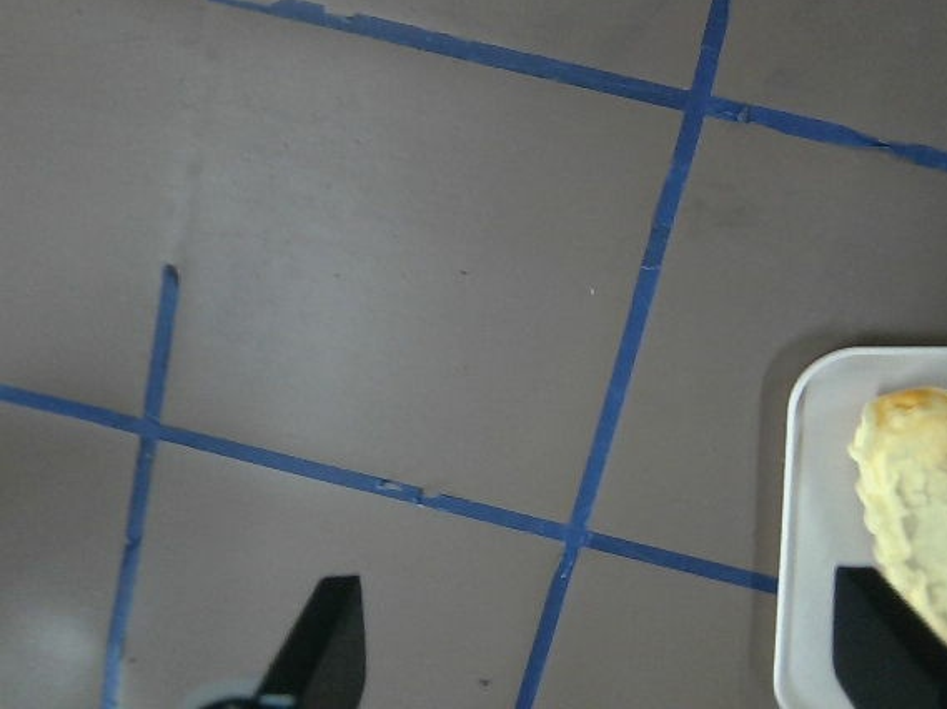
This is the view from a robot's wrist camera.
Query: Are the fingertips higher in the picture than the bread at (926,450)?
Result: No
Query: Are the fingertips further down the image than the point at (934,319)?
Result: Yes
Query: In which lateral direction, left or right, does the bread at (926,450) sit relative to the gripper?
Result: Right
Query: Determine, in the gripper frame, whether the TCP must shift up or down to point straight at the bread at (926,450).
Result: Down
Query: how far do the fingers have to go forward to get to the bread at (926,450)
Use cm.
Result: 19.8 cm
